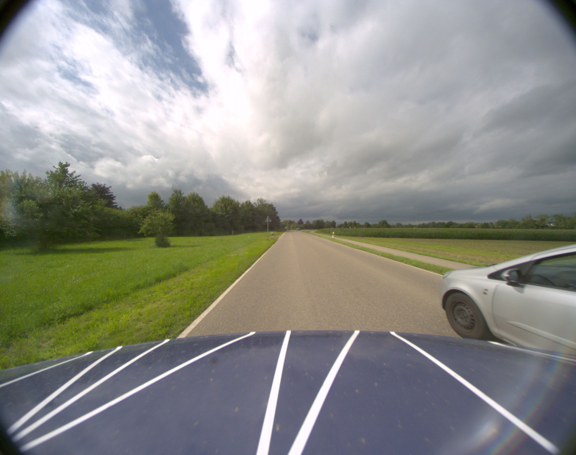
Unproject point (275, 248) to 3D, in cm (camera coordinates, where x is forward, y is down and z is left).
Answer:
(1639, 151, 115)

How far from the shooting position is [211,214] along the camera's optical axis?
4984 cm

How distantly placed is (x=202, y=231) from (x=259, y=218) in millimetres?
23493

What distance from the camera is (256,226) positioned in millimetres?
67605

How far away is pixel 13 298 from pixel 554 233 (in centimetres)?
8666

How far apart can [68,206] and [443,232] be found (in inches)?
2835

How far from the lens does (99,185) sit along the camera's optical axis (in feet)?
137

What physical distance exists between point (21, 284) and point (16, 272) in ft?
15.2

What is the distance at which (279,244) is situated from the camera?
19.4 m

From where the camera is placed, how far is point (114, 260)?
1320 centimetres

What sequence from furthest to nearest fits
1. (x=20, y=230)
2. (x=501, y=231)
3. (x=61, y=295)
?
(x=501, y=231) → (x=20, y=230) → (x=61, y=295)

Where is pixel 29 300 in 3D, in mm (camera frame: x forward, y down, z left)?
(4992, 1741, 6413)

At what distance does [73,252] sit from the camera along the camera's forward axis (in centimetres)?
1879

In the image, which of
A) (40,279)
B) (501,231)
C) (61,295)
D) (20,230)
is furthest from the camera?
(501,231)

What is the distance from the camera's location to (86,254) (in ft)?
53.4

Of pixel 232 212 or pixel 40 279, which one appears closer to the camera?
pixel 40 279

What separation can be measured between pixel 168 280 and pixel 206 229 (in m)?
46.1

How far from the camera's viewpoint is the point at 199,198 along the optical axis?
48487 mm

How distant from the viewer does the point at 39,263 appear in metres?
13.0

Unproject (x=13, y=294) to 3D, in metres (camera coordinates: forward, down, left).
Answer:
(6.13, 1.96, 8.35)

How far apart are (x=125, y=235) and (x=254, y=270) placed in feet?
121

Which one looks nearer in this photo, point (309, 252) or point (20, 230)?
point (309, 252)

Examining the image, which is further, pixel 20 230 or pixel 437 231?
pixel 437 231
